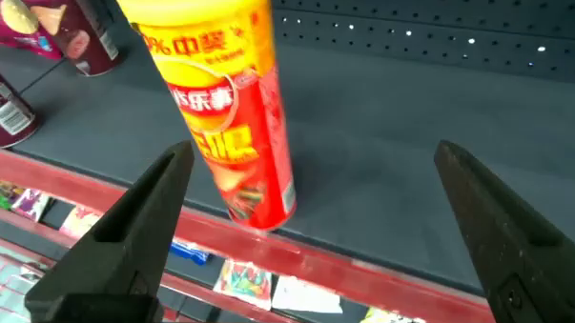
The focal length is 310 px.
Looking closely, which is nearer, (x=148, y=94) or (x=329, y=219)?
(x=329, y=219)

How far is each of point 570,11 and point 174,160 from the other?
423mm

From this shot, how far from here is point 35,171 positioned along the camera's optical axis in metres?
0.352

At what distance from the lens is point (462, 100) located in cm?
36.8

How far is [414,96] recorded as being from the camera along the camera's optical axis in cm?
37.7

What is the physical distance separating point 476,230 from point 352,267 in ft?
0.544

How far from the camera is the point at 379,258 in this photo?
0.820 ft

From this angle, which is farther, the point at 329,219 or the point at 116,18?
the point at 116,18

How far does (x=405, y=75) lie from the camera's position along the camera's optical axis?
404 mm

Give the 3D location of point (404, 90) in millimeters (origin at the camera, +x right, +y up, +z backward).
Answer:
(145, 87, -384)

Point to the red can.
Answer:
[235,133]

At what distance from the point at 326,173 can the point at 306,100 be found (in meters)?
0.114

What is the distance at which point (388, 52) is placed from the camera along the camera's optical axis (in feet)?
1.386

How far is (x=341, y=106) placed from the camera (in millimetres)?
371

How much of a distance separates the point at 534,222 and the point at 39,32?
0.616 metres

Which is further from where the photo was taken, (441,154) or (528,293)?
(441,154)

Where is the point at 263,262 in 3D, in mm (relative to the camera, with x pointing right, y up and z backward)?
(-19, -85, -261)

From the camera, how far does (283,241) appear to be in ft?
0.874
